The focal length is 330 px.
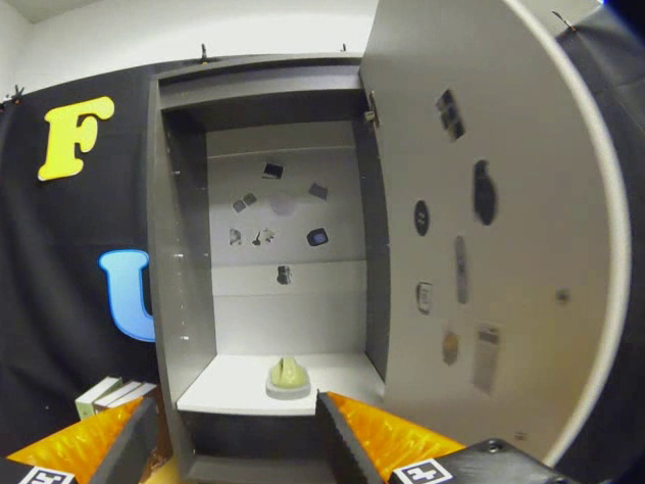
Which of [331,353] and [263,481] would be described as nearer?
[263,481]

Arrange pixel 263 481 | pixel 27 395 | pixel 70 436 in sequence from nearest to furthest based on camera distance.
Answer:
1. pixel 70 436
2. pixel 263 481
3. pixel 27 395

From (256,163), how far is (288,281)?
326 millimetres

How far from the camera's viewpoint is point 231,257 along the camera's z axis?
756 mm

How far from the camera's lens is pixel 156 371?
830mm

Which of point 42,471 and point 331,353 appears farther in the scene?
point 331,353

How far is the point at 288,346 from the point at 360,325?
178mm

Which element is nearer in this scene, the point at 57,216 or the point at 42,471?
the point at 42,471

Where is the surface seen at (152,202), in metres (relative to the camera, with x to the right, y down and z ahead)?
(-0.246, -0.070, 0.444)

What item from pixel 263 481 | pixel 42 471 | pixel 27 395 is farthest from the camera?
pixel 27 395

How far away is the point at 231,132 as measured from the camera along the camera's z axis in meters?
0.767

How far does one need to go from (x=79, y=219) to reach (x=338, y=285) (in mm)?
788

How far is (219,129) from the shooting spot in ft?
2.436

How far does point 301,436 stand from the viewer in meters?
0.608

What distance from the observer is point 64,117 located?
0.810 metres

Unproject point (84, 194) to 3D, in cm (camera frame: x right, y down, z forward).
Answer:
(-70.8, -18.0, 81.9)

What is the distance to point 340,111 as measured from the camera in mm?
682

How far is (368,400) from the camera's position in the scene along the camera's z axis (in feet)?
1.626

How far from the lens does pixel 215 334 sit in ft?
2.407

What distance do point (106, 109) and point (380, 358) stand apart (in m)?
1.131

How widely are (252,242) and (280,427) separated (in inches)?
19.65

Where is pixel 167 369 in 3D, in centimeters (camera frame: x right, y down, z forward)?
(-23.2, 23.0, 44.6)

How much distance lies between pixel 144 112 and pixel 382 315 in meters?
0.947
